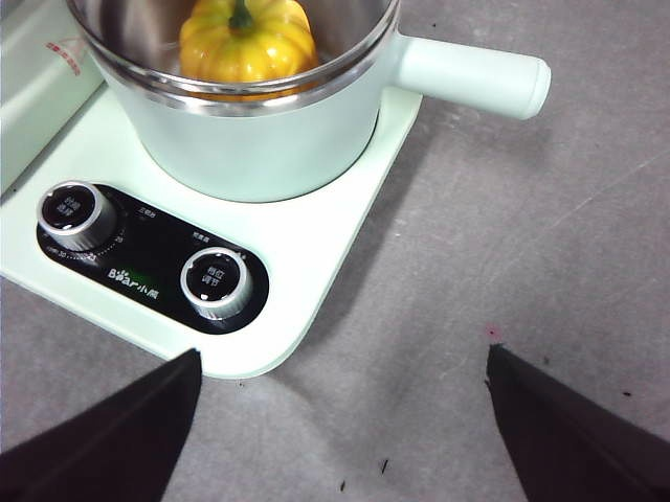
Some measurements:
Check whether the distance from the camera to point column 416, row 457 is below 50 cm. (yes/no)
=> Yes.
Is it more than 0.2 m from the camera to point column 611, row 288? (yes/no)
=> Yes.
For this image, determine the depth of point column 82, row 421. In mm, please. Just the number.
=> 85
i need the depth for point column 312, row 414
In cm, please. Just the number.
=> 28.5
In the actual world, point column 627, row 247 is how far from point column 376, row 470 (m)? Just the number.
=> 0.236
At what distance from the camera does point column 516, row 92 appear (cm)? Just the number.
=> 24.3
